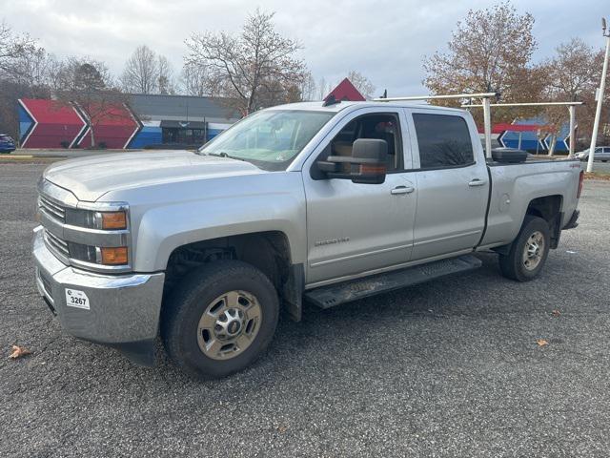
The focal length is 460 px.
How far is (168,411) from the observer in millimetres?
2781

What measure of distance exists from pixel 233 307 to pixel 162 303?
46 centimetres

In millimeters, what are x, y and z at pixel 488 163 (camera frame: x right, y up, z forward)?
(1948, 693, 4859)

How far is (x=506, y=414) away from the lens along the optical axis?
2.87m

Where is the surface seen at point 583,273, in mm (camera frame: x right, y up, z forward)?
(3595, -572, 5902)

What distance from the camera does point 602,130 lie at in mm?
47375

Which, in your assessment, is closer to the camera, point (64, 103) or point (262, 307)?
point (262, 307)

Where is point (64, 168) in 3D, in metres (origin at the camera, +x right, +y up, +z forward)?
(-1.80, 0.45, 3.42)

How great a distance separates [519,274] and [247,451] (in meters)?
4.08

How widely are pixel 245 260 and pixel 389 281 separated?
1.32m

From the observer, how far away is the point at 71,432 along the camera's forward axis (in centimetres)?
255

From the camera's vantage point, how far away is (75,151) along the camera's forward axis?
37656mm

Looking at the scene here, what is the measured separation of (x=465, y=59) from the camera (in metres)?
23.1

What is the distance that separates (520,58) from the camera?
2273 cm

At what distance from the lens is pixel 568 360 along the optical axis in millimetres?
3598

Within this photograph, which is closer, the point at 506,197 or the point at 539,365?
the point at 539,365

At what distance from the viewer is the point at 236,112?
128 feet

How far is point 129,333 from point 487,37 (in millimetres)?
24921

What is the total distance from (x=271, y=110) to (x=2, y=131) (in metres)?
55.9

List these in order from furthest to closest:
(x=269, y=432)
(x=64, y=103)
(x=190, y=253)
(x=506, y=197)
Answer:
1. (x=64, y=103)
2. (x=506, y=197)
3. (x=190, y=253)
4. (x=269, y=432)

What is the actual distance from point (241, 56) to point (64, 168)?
26595 millimetres

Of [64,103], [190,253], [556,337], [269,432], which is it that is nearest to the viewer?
[269,432]
